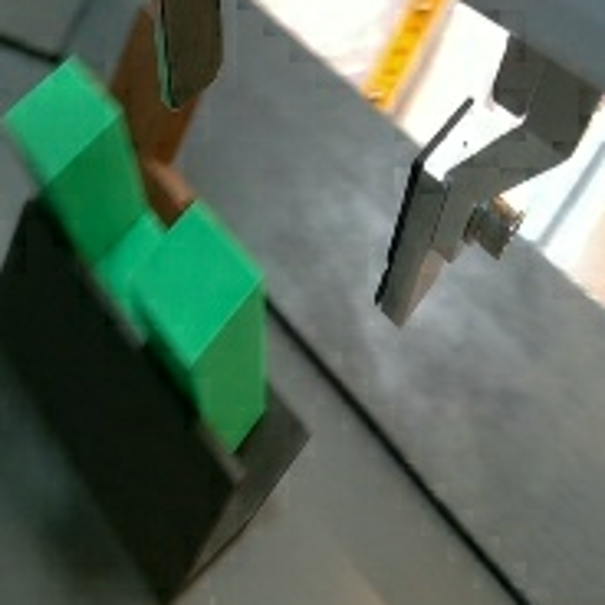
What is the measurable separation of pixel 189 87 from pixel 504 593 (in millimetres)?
324

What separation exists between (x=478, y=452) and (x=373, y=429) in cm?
7.5

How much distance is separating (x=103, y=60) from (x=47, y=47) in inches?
2.11

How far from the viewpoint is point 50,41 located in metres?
0.48

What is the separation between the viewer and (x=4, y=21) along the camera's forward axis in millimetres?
431

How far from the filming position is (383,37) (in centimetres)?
57.0

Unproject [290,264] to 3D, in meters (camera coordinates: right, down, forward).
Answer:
(-0.010, -0.024, 0.429)

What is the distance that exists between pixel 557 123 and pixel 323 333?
323mm

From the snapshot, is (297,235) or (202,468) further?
(297,235)

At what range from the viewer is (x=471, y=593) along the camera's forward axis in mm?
325

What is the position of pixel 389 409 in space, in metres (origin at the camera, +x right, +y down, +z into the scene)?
(0.063, 0.059, 0.391)

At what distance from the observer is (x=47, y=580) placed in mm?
156

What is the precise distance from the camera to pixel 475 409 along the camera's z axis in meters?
0.40

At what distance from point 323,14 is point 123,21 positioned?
226 millimetres

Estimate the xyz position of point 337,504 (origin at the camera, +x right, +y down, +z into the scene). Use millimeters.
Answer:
(19, 85, 295)

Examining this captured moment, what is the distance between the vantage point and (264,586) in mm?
216

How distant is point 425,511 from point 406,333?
103mm

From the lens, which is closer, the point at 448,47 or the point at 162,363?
the point at 162,363

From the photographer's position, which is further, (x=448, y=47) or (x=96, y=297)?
(x=448, y=47)

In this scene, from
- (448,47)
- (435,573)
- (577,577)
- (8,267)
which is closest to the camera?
(8,267)

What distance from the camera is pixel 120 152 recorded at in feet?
0.59

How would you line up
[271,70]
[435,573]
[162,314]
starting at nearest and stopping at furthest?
[162,314] → [435,573] → [271,70]

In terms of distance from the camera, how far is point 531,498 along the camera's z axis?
0.38 m
